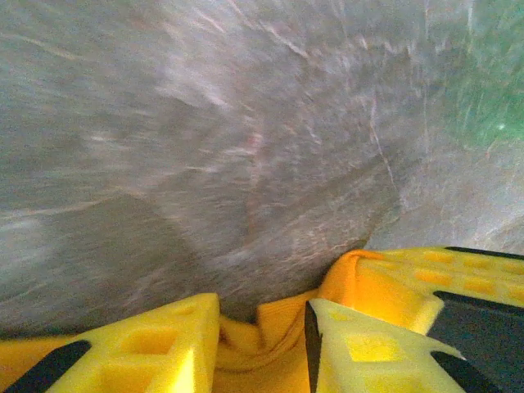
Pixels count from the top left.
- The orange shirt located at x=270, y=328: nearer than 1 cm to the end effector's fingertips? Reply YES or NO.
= NO.
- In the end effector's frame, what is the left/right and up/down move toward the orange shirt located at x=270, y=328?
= Right by 0.3 cm, then down by 2.2 cm.
